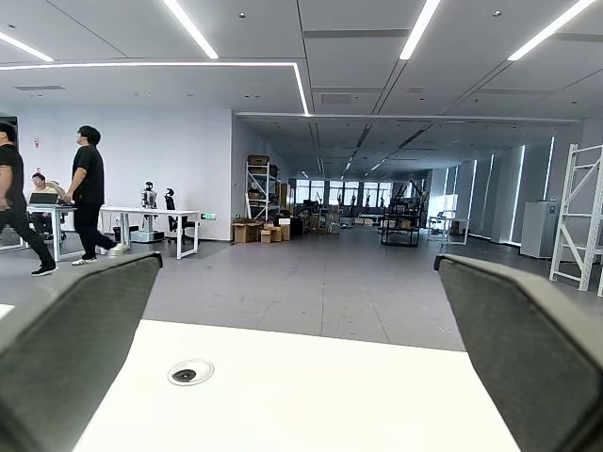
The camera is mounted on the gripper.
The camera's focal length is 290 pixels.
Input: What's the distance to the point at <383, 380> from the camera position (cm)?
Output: 38.5
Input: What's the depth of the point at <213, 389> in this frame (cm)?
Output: 35.5
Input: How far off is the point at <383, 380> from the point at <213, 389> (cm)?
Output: 22.2
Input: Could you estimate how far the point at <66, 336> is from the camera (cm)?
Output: 5.6
